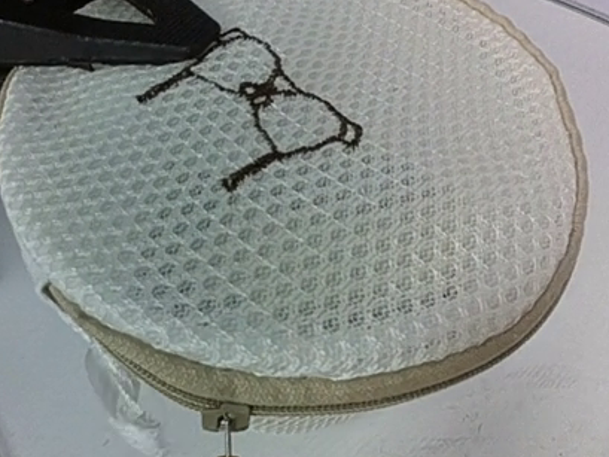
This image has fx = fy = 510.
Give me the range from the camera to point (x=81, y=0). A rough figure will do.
15 centimetres
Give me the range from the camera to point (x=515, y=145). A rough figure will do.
13 centimetres
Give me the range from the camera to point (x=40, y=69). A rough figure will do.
13 centimetres
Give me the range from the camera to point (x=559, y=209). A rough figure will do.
11 centimetres
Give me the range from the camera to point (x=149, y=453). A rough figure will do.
28 centimetres
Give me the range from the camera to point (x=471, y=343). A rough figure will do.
10 centimetres
